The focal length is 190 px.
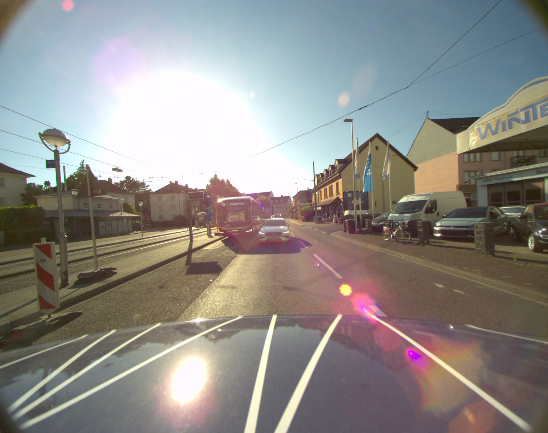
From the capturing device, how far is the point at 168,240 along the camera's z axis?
15832mm

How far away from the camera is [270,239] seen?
11.1 meters

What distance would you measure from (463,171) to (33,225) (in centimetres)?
5406

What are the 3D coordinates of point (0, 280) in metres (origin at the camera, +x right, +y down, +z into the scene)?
(-8.74, 1.98, 6.14)

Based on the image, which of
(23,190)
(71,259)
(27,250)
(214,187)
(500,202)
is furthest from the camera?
(214,187)

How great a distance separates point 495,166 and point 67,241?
5700 cm

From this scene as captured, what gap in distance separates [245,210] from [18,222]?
23.2 m

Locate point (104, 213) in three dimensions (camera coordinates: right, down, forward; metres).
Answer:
(-23.94, -0.69, 26.94)

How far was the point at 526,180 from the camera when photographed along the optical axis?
13.7 meters

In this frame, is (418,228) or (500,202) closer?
(418,228)

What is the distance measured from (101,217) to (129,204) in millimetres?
37028

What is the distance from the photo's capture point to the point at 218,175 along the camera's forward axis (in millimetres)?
57841

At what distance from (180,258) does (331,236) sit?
10.7 metres

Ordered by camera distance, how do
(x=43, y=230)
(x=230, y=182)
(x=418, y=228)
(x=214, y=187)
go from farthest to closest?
1. (x=230, y=182)
2. (x=214, y=187)
3. (x=43, y=230)
4. (x=418, y=228)

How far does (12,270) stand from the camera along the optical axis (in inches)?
320

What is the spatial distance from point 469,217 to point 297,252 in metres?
9.06

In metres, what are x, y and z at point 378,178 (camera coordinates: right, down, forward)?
(15.48, -6.05, 28.94)

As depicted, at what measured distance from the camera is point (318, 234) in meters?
16.3

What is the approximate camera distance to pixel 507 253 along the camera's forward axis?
6.44 metres

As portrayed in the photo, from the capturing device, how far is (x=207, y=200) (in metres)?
53.6

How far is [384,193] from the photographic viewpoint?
94.6 feet

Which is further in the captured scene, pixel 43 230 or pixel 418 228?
pixel 43 230

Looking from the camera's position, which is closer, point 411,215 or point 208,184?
point 411,215
